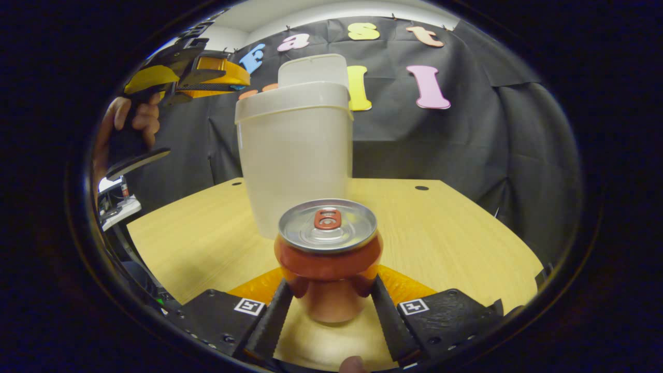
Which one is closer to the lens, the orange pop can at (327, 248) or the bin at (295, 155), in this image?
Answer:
The orange pop can is in front.
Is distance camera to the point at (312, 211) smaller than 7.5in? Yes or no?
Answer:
yes
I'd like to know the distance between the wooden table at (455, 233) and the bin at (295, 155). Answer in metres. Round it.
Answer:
approx 0.35m
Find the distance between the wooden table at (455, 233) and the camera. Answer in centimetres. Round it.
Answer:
Close to 26cm.
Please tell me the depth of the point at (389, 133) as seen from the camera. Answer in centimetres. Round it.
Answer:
About 67cm.
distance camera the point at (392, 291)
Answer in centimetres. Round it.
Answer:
9cm, roughly.
